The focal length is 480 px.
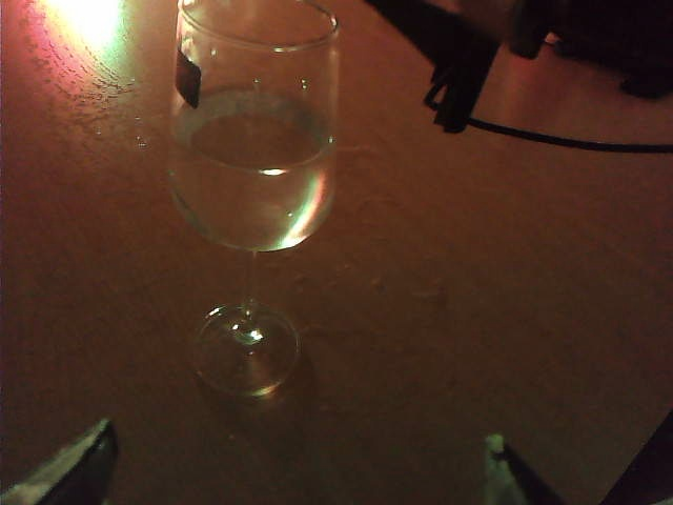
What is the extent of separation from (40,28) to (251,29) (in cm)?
58.8

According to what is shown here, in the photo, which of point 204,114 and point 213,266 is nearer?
point 204,114

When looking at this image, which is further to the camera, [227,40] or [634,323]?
[634,323]

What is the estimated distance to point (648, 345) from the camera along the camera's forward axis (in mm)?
398

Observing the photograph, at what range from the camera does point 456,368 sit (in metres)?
0.35

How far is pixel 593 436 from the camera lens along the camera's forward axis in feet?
1.08

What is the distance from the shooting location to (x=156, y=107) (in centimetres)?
52.8

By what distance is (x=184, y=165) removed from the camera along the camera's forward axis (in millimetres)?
195

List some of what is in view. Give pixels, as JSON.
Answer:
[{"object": "glass", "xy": [255, 158]}, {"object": "black cable", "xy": [568, 140]}]

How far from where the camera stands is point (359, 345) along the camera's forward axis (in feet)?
1.15

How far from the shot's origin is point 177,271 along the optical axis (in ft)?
1.23

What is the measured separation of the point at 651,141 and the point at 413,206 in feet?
1.38

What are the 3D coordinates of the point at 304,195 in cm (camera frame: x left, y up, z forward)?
(1.8, 2.5, 20.5)

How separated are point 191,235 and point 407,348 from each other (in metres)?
0.20

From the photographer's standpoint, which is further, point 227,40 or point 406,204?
point 406,204

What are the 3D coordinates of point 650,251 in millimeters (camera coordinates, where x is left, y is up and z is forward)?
(-311, 2, 489)

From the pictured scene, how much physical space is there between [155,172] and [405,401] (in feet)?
1.02

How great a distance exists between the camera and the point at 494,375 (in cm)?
35.3
